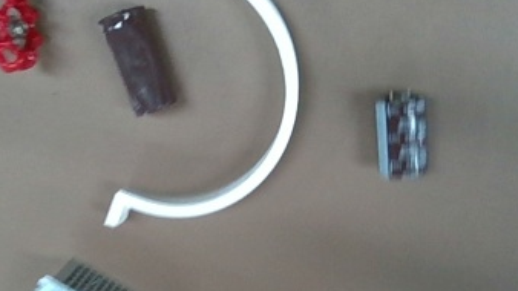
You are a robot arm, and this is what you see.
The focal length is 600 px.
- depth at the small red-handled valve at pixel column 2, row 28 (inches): 13.4
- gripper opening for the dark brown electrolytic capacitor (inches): 1.1
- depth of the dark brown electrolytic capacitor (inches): 13.8
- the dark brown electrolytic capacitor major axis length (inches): 2.4
